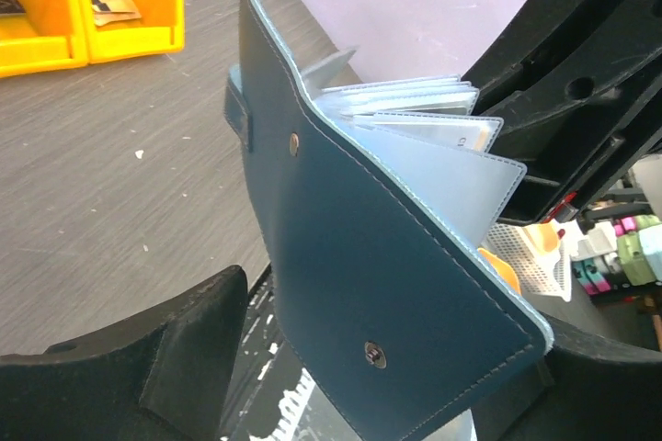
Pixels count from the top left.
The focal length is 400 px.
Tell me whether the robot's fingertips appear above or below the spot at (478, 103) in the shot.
below
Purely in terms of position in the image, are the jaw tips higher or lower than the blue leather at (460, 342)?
higher
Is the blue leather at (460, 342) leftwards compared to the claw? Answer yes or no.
no
